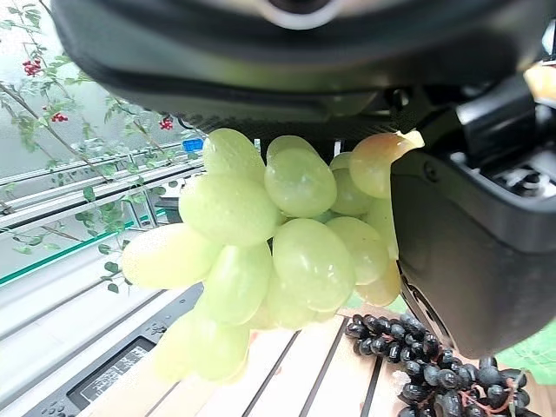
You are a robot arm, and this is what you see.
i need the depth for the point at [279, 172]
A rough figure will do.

Approximately 8 cm.

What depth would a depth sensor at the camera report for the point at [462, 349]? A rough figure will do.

Somewhere near 7 cm.

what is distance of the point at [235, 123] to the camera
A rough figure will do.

Roughly 8 cm.

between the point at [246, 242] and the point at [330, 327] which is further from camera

The point at [330, 327] is deeper.

